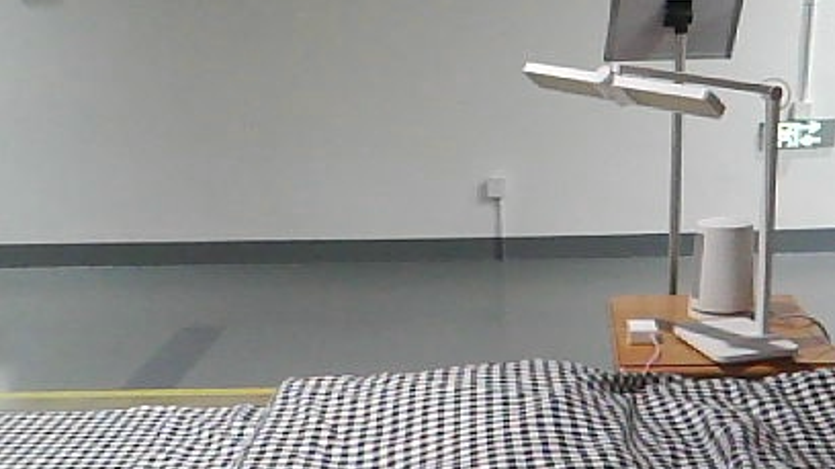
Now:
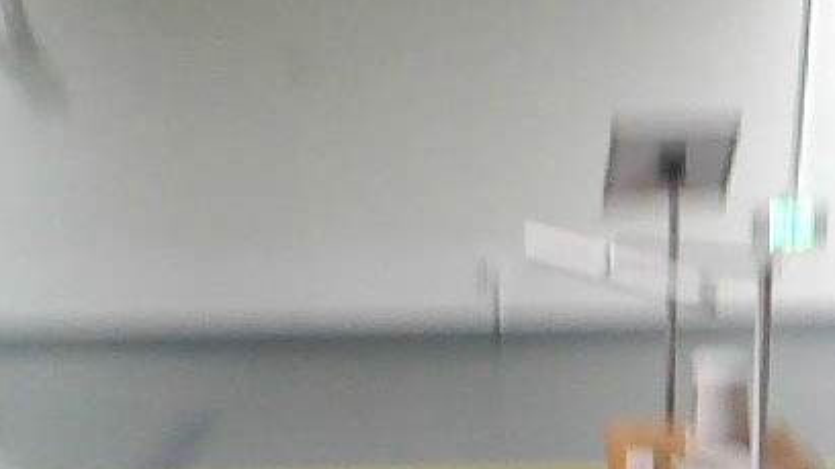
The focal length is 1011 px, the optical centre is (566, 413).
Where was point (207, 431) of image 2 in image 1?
[208, 344]
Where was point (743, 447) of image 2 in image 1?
[749, 308]
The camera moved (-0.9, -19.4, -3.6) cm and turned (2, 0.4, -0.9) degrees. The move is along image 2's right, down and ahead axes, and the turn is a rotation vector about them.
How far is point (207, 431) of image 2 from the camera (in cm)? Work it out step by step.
In image 1: (208, 344)
Lens distortion: small
Without the rotation = (208, 344) rotated by (-2, -0.4, 0.9) degrees = (202, 374)
Parallax in y = 374 − 431 = -57 px
Pixels from centre = 374 − 413 = -39 px
Depth = (focal length × move down − pixels from centre × move ahead) ÷ parallax = (1011 × (-19.4) − (-39) × (-3.6)) ÷ (-57) = (-19613.4 − 140.4) ÷ (-57) = -19753.8 ÷ (-57) = 346.6 cm
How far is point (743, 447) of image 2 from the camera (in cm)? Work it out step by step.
In image 1: (749, 308)
Lens distortion: small
Without the rotation = (749, 308) rotated by (-2, -0.4, 0.9) degrees = (743, 346)
Parallax in y = 346 − 447 = -101 px
Pixels from centre = 346 − 413 = -67 px
Depth = (focal length × move down − pixels from centre × move ahead) ÷ parallax = (1011 × (-19.4) − (-67) × (-3.6)) ÷ (-101) = (-19613.4 − 241.2) ÷ (-101) = -19854.6 ÷ (-101) = 196.6 cm
